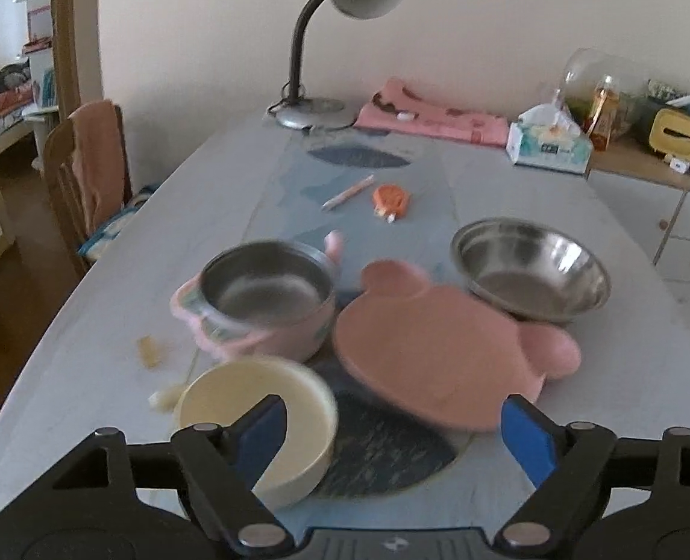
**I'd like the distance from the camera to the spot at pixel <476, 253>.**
Roughly 52.2 cm.

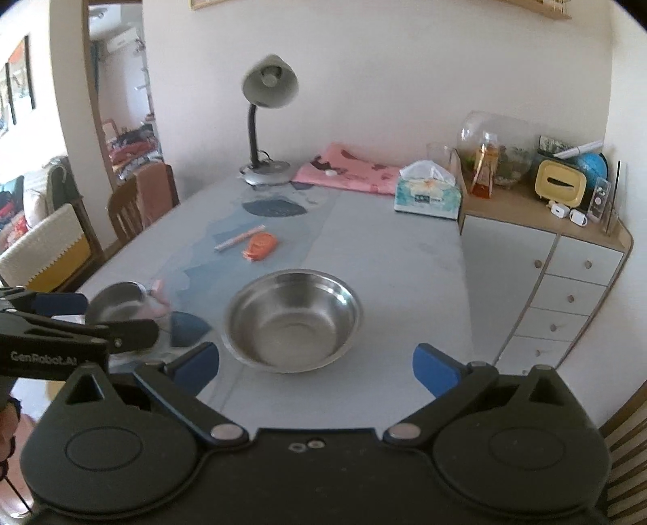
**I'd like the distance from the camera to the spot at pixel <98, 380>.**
Roughly 6.5 cm.

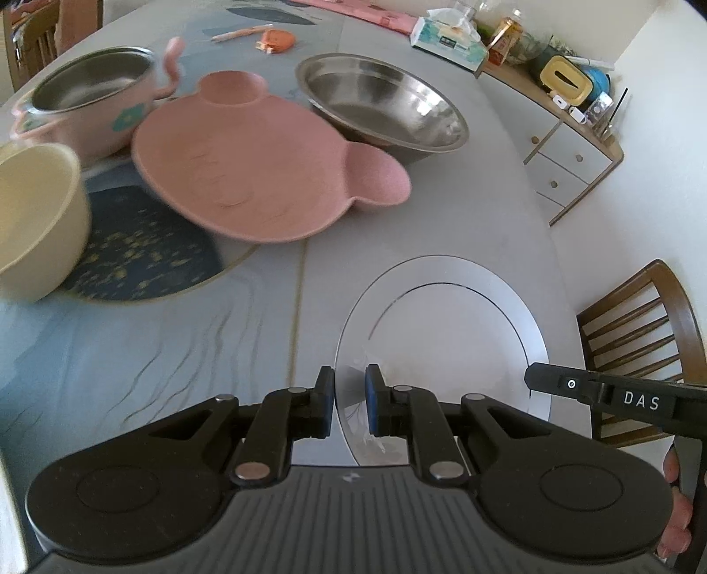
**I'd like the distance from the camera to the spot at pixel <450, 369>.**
Roughly 18.0 cm.

